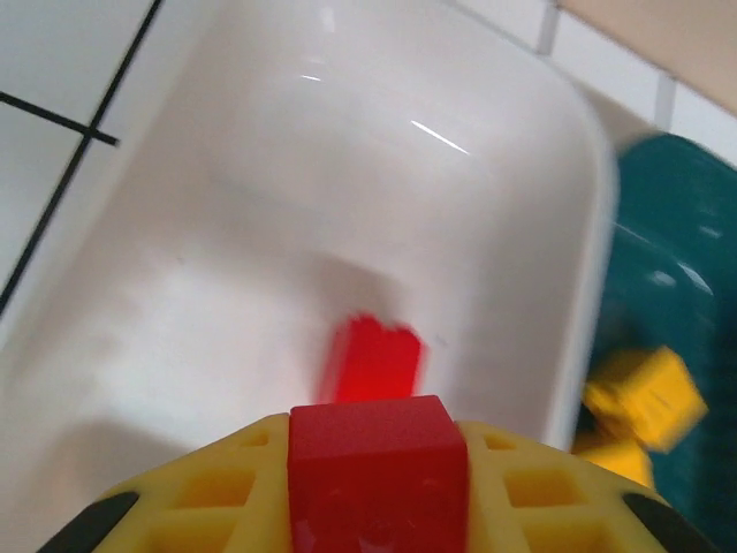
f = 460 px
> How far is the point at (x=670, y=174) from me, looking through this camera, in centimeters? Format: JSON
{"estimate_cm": 21.8}
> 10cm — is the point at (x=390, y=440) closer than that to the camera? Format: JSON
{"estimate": true}
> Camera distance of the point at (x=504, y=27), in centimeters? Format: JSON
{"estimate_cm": 27.1}
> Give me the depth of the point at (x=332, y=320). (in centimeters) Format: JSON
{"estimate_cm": 20.6}
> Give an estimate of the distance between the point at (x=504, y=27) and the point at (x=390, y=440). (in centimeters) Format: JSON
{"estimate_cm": 27.8}
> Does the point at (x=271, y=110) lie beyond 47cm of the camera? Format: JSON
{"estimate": false}
